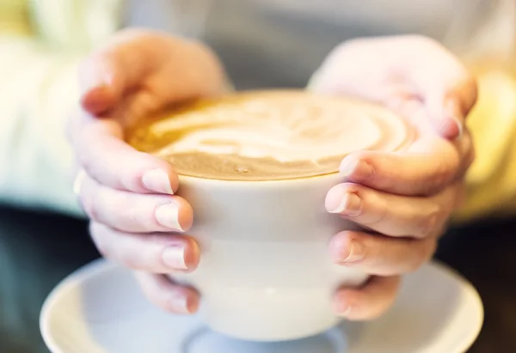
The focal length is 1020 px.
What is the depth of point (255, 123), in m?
0.420
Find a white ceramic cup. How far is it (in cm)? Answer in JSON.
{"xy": [266, 256], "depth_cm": 36.2}
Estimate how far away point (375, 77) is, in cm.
48.0
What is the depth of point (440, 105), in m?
0.404
